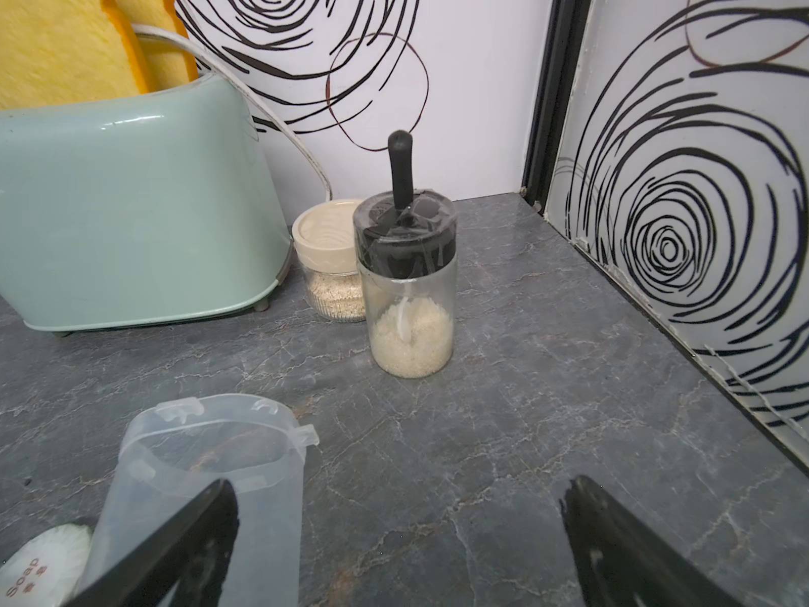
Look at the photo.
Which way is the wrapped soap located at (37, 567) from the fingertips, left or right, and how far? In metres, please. 0.179 metres left
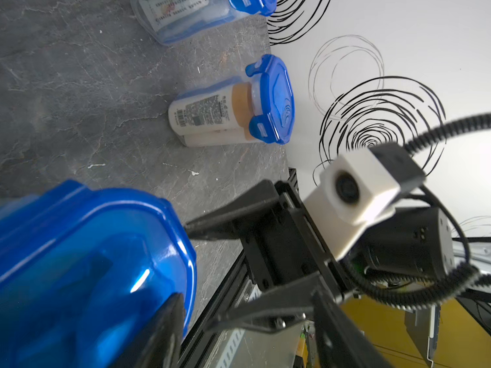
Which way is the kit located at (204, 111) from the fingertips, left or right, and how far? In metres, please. 0.050 metres left
